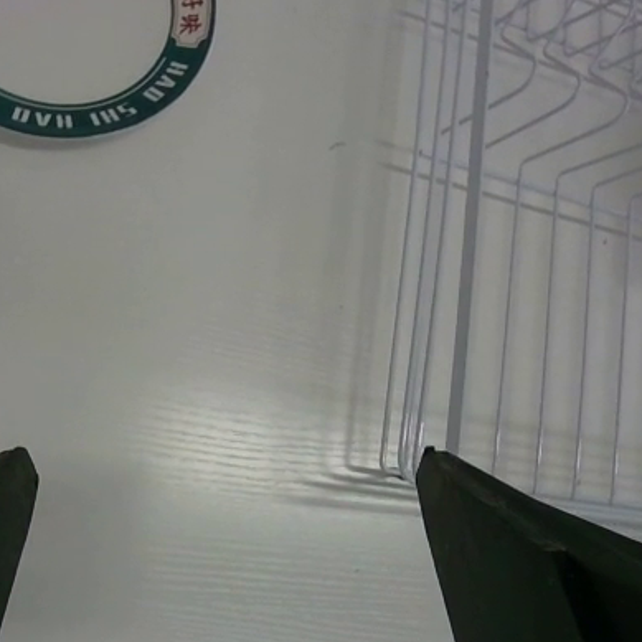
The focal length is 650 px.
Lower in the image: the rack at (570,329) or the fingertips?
The fingertips.
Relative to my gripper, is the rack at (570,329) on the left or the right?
Right.
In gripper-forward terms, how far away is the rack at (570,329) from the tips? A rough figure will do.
23 cm.
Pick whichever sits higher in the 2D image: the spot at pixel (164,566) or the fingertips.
The fingertips.
